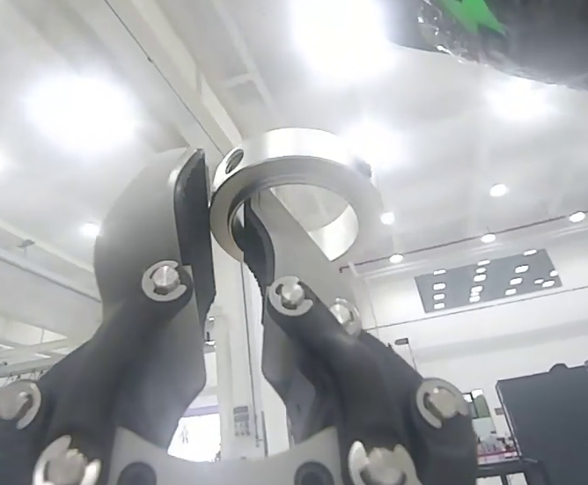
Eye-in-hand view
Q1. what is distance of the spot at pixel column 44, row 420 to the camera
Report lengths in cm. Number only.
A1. 6.7

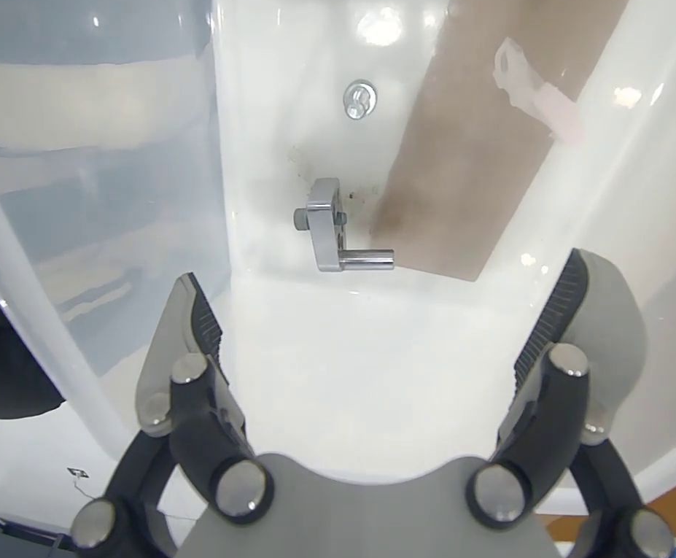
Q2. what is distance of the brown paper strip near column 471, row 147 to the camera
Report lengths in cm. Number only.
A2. 14.0

